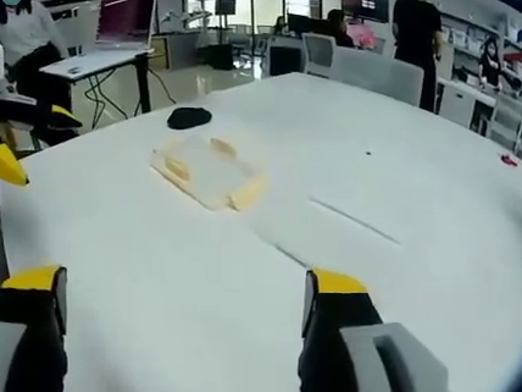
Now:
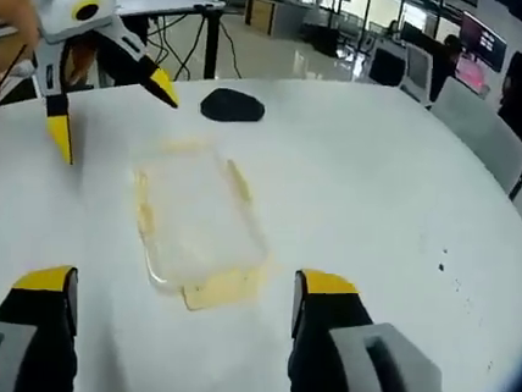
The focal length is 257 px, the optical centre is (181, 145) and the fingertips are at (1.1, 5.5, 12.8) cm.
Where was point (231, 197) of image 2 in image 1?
[221, 159]
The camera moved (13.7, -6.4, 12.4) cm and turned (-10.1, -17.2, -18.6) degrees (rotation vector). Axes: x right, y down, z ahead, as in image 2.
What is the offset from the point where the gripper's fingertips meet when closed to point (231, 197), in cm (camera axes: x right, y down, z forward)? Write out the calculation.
Same point in image 1: (221, 159)
Lens distortion: small
With the camera's turn undone = (221, 159) rotated by (10.1, 17.2, 18.6) degrees = (306, 140)
Disparity in x = 306 - 231 = 75 px
Pixels from centre = 306 - 181 = 125 px
Depth = (focal length · move right - pixels from centre · move ahead) / disparity = (257 · 13.7 - 125 · 12.4) / 75 = (3520.9 - 1550) / 75 = 1970.9 / 75 = 26.3 cm
Right of the camera = (x - centre x) · depth / focal length = (231 - 181) · 26.3 / 257 = 5.1 cm
Down from the camera = (y - centre y) · depth / focal length = (197 - 145) · 26.3 / 257 = 5.3 cm
Offset = (right, down, depth) - fingertips = (5.1, 5.3, 26.3) - (1.1, 5.5, 12.8) = (4.0, -0.2, 13.5) cm
Would closing now pinch that exact spot? no
